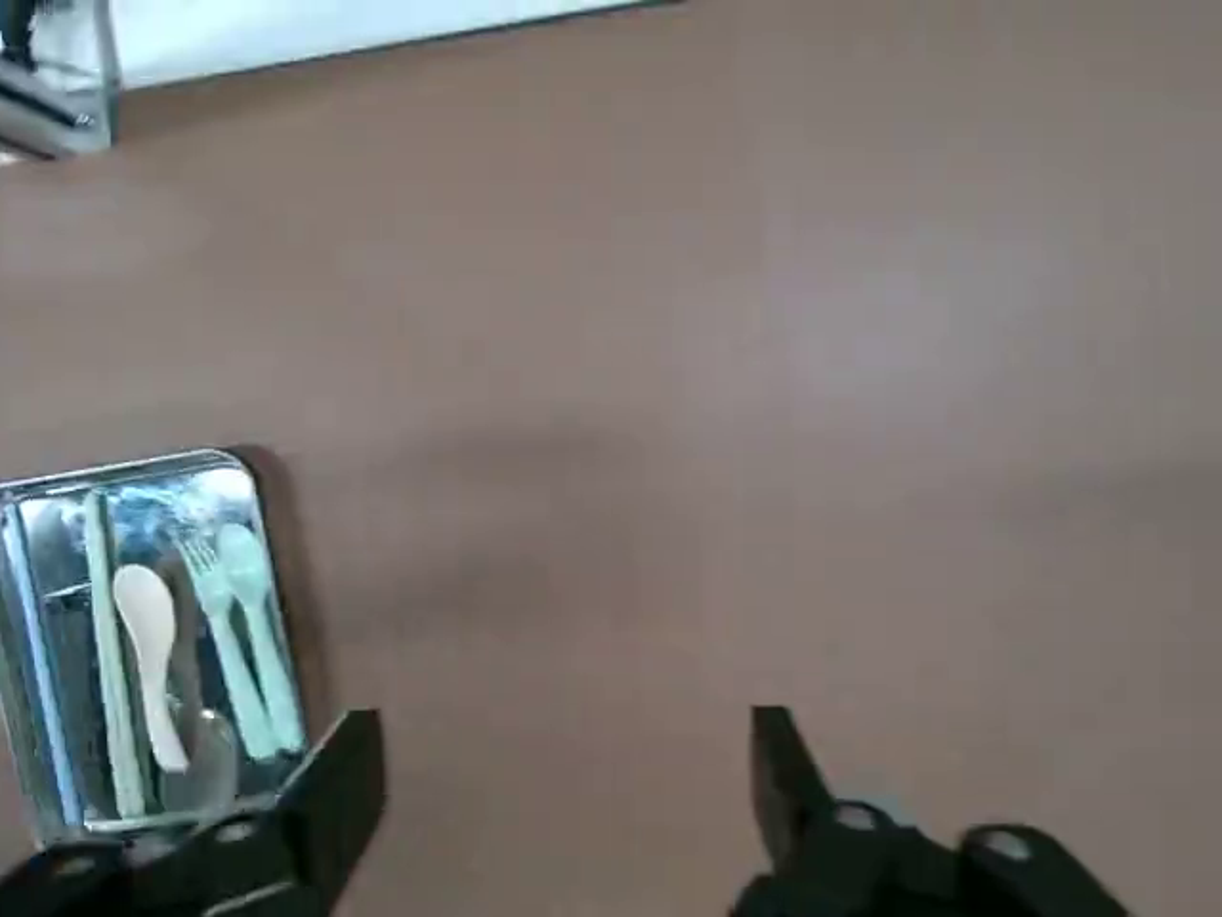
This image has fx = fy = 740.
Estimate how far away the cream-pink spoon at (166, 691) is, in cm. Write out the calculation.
Physical size ≈ 14.8 cm
Opposite edges: (134, 565), (186, 769)
Size in pixels = √((186 - 134)² + (769 - 565)²) = 211 px
Depth = focal length × physical size / size in pixels = 740 × 14.8 / 211 = 51.9 cm
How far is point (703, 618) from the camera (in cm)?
48.9
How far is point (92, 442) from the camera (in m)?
0.51
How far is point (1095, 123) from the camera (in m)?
0.44
